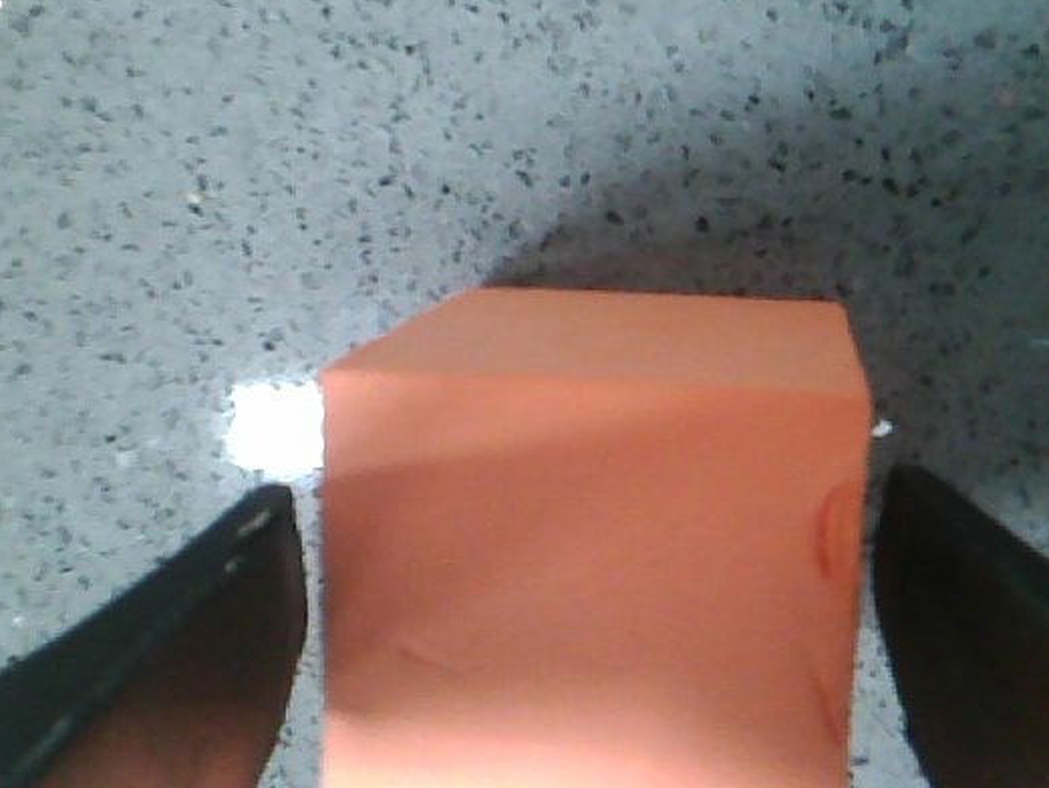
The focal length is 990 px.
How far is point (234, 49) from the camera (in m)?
0.172
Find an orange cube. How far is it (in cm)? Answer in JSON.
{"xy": [594, 494], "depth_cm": 11.0}
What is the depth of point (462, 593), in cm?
11.4
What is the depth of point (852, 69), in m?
0.155
